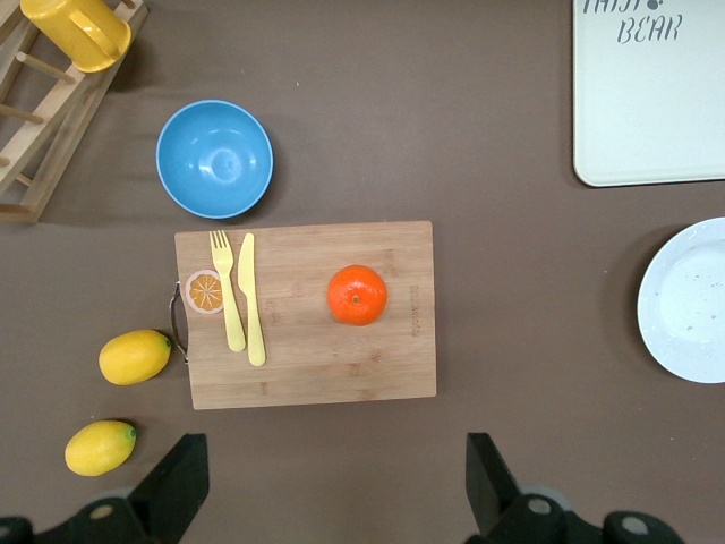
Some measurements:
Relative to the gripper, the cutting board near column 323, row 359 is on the left.
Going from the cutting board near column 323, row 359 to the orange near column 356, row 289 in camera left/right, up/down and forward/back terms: 4.5 cm right, 9.5 cm up and 6.7 cm back.
